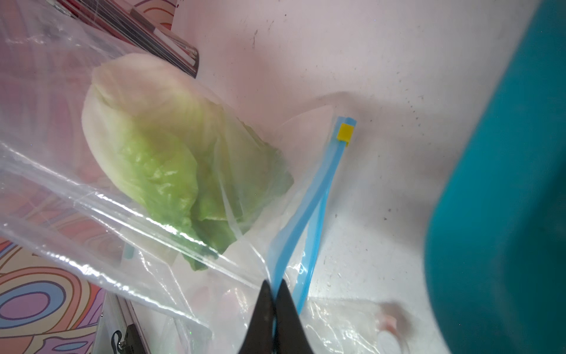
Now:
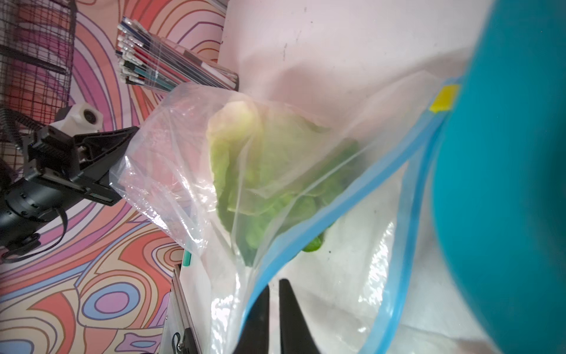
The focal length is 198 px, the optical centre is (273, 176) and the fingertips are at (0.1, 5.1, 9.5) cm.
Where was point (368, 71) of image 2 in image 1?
[338, 83]
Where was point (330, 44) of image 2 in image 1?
[304, 45]
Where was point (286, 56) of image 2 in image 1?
[256, 44]
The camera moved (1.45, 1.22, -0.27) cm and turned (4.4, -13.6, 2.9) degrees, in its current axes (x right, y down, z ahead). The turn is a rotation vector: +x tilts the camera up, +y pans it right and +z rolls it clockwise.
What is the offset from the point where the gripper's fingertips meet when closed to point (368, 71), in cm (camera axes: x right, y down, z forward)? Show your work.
Same point in image 1: (338, 83)
Lens distortion: small
Corrected for the turn = (338, 83) rotated by (-4.4, 13.6, -2.9) degrees = (387, 87)
Shift in x = 387 − 368 = 19 px
Pixels from centre = 387 − 273 = 114 px
Depth = (focal length × move right − pixels from centre × move ahead) / shift = (198 × 1.45 − 114 × (-0.27)) / 19 = (287.1 − (-30.78)) / 19 = 317.88 / 19 = 16.7 cm
Right of the camera ≈ 8.1 cm
Down from the camera ≈ -8.2 cm
From the fingertips = (right, down, depth) − fingertips = (8.1, -8.2, 16.7) − (0.1, 5.1, 9.5) = (8.0, -13.3, 7.2) cm
Between the fingers? no
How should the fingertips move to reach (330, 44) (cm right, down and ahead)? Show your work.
Same point in image 1: (304, 45)
Lens distortion: small
Corrected for the turn = (304, 45) rotated by (-4.4, 13.6, -2.9) degrees = (346, 56)
Shift in x = 346 − 330 = 16 px
Pixels from centre = 346 − 273 = 73 px
Depth = (focal length × move right − pixels from centre × move ahead) / shift = (198 × 1.45 − 73 × (-0.27)) / 16 = (287.1 − (-19.71)) / 16 = 306.81 / 16 = 19.2 cm
Right of the camera ≈ 5.6 cm
Down from the camera ≈ -11.9 cm
From the fingertips = (right, down, depth) − fingertips = (5.6, -11.9, 19.2) − (0.1, 5.1, 9.5) = (5.5, -17.0, 9.7) cm
Between the fingers? no
